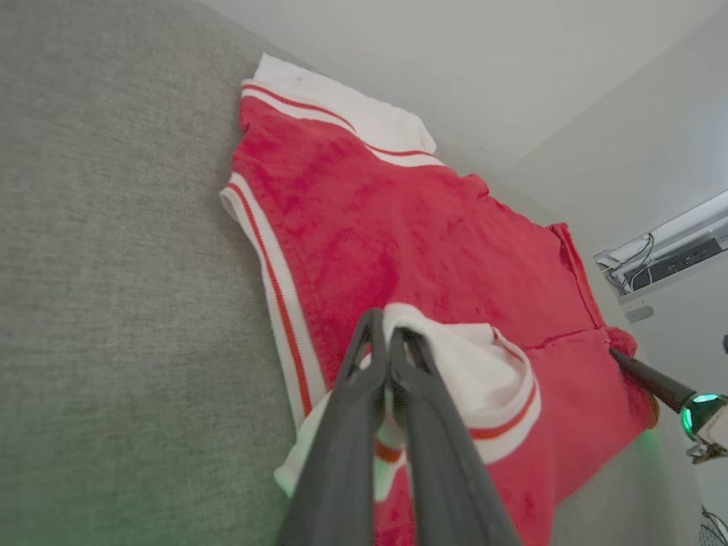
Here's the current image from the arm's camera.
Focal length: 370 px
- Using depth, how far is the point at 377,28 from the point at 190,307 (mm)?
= 434
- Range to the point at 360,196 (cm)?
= 19.7
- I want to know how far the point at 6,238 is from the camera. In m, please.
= 0.110
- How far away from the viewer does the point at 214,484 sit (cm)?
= 11.4
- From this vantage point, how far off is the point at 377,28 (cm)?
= 43.1
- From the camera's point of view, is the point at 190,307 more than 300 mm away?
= No.
